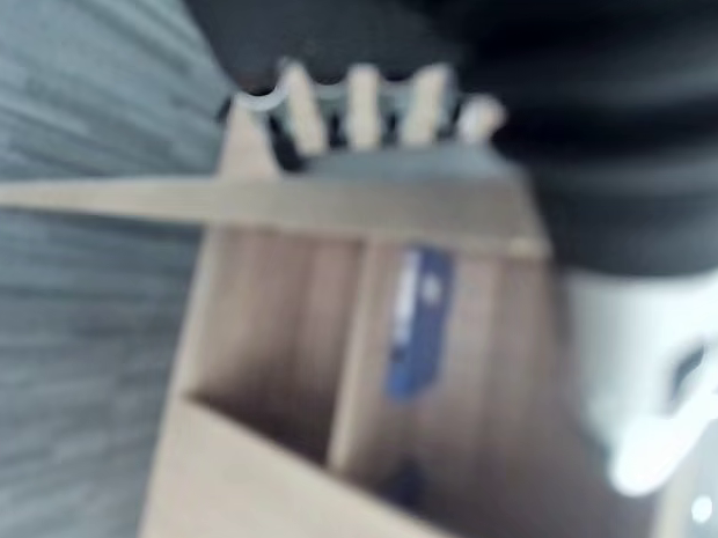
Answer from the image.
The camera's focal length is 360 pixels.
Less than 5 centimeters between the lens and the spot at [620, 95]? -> Nope
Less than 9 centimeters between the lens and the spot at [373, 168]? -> Nope
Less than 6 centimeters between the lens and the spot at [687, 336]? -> Nope
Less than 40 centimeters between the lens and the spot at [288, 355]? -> Nope
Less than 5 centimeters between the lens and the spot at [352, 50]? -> Nope
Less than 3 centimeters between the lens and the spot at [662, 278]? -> Nope
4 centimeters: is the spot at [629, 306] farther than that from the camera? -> Yep
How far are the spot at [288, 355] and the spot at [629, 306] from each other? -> Approximately 68.2 centimeters.
